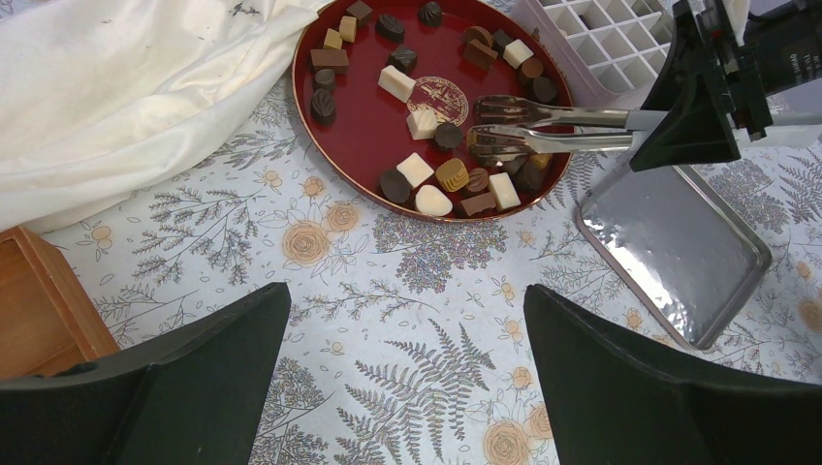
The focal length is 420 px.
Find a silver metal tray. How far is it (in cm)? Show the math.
Pixel: (689, 257)
Edges: (615, 177), (738, 311)
Size in the image = sqrt((738 - 615)^2 + (311 - 177)^2) = 182 px
True size ≈ 18.9 cm
Depth = focal length * true size / size in the image = 420 * 18.9 / 182 = 43.6 cm
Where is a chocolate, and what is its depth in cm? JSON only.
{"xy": [389, 28], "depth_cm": 45.4}
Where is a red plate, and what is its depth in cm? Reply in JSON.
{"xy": [366, 142], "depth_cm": 40.7}
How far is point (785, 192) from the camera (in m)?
0.532
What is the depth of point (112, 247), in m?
0.323
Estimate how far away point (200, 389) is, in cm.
8.7
